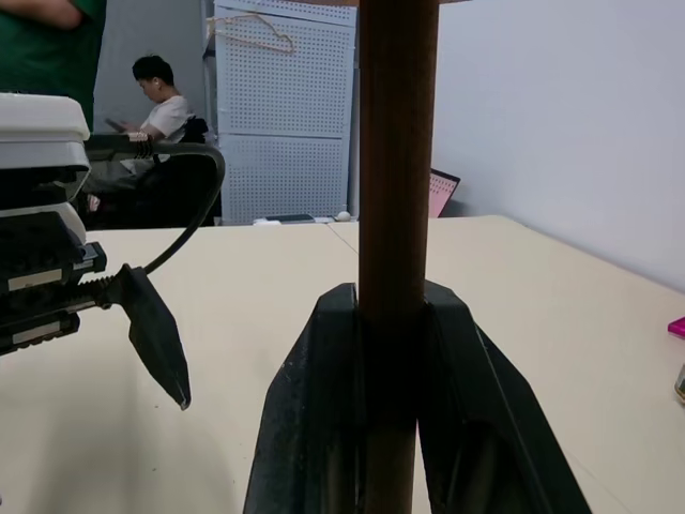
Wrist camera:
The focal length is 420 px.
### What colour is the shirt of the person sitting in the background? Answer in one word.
White

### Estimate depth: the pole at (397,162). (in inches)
2.7

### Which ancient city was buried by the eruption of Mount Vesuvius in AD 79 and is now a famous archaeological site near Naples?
Pompeii was buried by the eruption of Mount Vesuvius in AD 79.

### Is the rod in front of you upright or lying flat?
Standing upright

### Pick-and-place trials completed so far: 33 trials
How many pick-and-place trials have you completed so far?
I have completed 33 pick-and-place trials so far.

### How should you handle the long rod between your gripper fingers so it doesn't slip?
Keep a firm, steady grip on it and move slowly so that it doesn't twist or slide.

